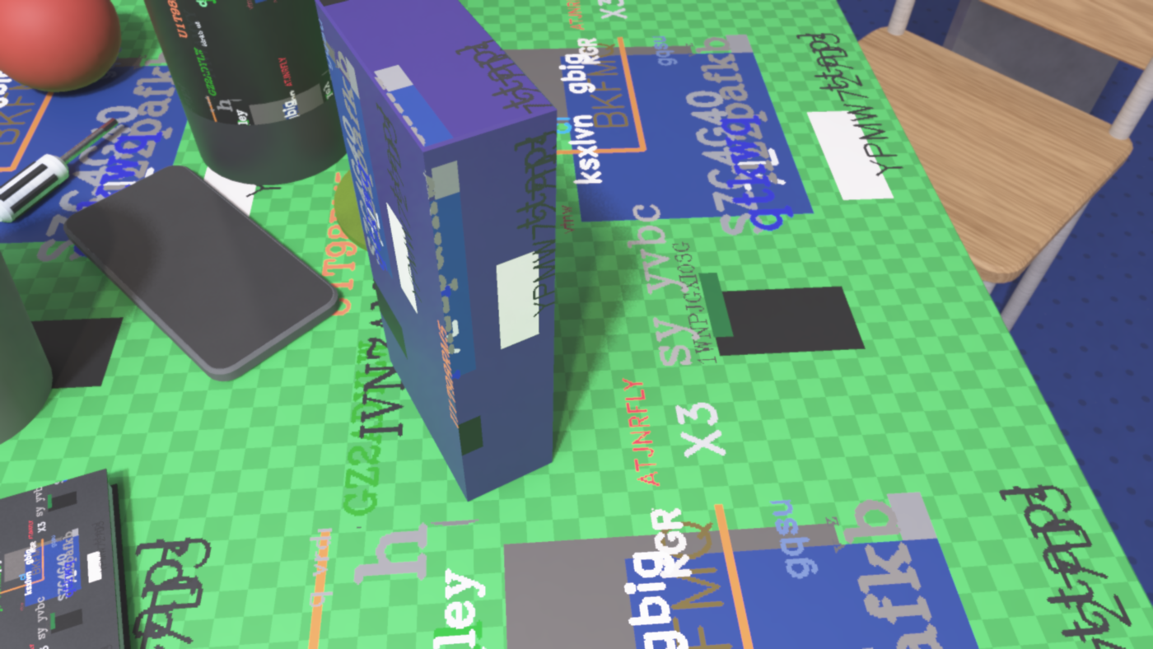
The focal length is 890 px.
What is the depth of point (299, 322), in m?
0.411
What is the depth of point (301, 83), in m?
0.450
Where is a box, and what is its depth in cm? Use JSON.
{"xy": [454, 224], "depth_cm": 25.0}
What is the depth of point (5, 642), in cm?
30.8
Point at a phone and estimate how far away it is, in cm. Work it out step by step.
Pixel: (202, 270)
Endpoints: (149, 318), (248, 217)
Span in pixels = sqrt((248 - 149)^2 + (318 - 217)^2) = 141 px
Real span: about 7.3 cm
Distance from the camera = focal length * real span / span in pixels = 890 * 7.3 / 141 = 46.1 cm
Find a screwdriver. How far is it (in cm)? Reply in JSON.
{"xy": [42, 178], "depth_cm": 46.4}
